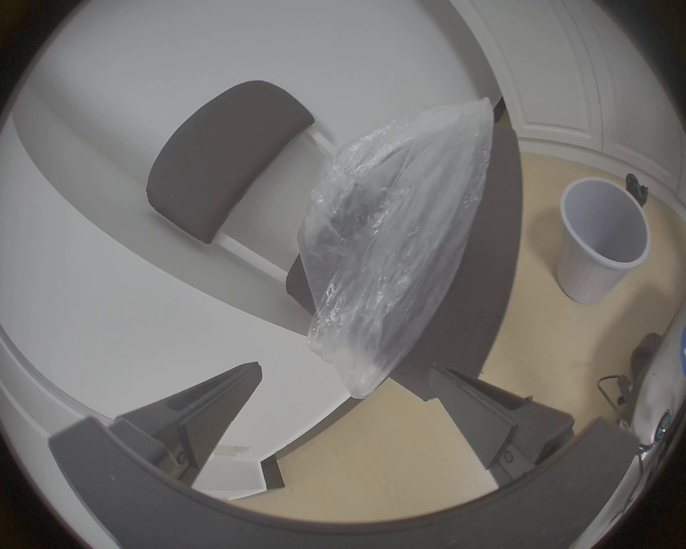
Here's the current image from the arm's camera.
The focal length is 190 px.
which is deeper the surface at (480, 306) or the surface at (291, 240)
surface at (291, 240)
From this vantage point, how far off is the surface at (478, 325) (centimetres)? Round it. Leave out the unit.
11
closest to cam between the surface at (443, 342) and the surface at (244, 359)?
surface at (443, 342)
Need the camera-distance difference: the surface at (274, 255) minus the surface at (226, 281). Report lengths in centimetres. Round it. Leave out the unit.
23
Based on this photo, what's the distance between the surface at (480, 306) and the surface at (244, 359) (centimetres)? Round it. Leave out the unit.
37
